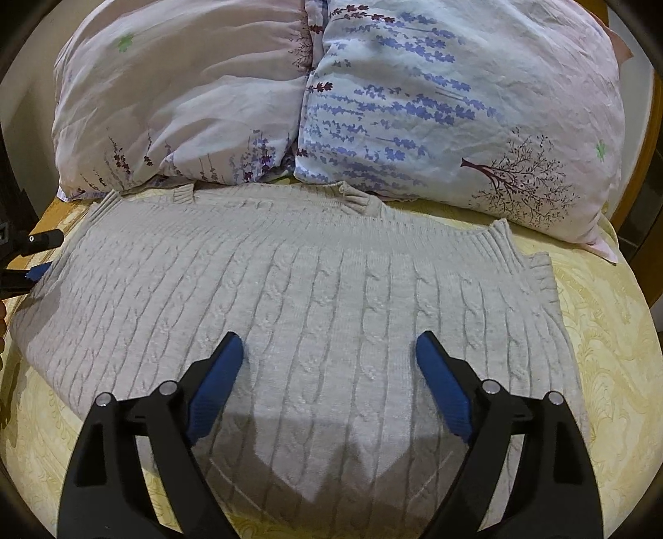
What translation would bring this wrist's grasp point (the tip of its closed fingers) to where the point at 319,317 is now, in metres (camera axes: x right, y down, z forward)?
(-0.007, -0.014, 0.000)

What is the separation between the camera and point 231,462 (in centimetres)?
8.0

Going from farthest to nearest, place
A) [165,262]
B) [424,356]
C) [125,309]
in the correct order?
[165,262] → [125,309] → [424,356]

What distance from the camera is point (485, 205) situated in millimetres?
202

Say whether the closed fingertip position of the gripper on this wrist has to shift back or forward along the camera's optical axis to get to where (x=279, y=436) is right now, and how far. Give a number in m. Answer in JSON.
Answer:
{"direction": "back", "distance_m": 0.039}

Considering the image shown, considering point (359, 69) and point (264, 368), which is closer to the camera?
point (264, 368)

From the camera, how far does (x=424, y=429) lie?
9.1 cm

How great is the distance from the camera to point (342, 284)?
0.144 meters

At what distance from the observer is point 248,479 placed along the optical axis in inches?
2.98

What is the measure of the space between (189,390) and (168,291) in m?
0.090

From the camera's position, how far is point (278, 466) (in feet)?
0.267

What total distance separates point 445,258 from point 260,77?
238 millimetres

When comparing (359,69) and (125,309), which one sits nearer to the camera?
(125,309)

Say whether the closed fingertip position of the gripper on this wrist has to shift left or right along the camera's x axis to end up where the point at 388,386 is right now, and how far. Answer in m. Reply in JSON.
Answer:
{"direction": "right", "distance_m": 0.025}

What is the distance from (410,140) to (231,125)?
164 millimetres

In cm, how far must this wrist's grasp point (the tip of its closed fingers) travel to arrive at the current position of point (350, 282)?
3.6

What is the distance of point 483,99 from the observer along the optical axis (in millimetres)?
140

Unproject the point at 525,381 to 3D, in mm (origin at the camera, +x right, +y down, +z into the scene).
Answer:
(104, 58, 98)

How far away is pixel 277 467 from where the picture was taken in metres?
0.081

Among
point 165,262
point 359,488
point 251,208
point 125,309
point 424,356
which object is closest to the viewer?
point 359,488

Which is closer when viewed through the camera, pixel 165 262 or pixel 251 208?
pixel 165 262

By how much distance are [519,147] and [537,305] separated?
0.129 m

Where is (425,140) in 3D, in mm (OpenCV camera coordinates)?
(76, -105, 175)

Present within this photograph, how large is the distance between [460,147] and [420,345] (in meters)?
0.160

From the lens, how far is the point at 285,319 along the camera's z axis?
0.419ft

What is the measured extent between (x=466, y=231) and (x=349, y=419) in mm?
172

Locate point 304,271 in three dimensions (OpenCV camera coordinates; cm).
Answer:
(-1.5, -0.1, 15.0)
